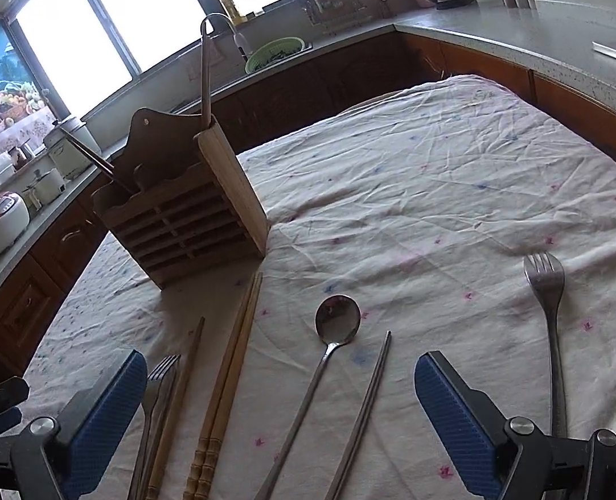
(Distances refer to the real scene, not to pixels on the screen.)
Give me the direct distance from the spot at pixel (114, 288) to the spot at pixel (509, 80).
That's roughly 75.3cm.
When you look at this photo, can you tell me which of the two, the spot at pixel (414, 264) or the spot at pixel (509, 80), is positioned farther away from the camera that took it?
The spot at pixel (509, 80) is further away.
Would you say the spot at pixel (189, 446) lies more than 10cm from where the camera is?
Yep.
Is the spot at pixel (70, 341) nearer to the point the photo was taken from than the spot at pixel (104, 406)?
Nope.
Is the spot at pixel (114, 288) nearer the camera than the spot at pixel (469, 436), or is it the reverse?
Closer: the spot at pixel (469, 436)
